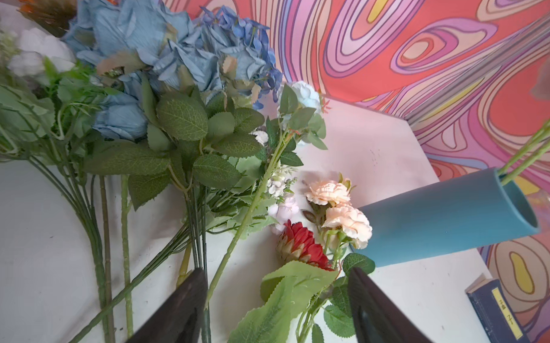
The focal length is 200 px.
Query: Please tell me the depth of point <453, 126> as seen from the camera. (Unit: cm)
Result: 67.3 cm.
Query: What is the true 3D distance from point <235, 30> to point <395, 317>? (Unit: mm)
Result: 370 mm or so.
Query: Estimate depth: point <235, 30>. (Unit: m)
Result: Looks like 0.316 m.
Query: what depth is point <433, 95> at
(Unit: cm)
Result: Maybe 69.6 cm.
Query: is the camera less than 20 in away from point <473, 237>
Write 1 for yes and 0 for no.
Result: 1
